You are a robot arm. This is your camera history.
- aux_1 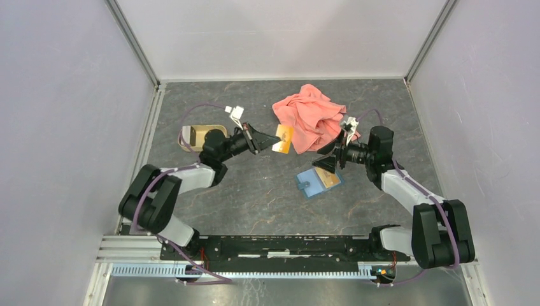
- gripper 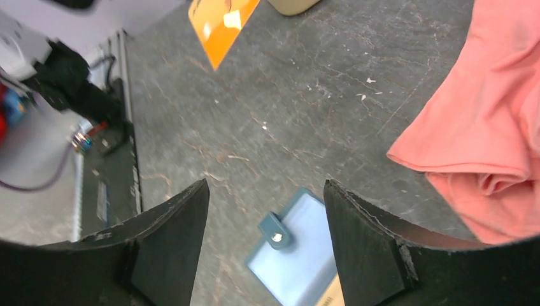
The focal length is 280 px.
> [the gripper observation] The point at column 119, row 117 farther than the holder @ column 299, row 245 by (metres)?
0.246 meters farther.
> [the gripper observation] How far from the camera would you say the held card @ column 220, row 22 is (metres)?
I'd say 0.169 meters.
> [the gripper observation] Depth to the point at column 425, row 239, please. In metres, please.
The depth is 0.070 meters.
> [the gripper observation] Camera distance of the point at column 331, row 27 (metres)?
It's 0.401 meters away.
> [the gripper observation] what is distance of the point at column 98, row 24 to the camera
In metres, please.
It's roughly 0.682 meters from the lens.
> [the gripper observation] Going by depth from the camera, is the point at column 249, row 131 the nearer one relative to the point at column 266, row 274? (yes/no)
No
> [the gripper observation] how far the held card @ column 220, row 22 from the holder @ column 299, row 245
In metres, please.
It comes to 0.204 meters.
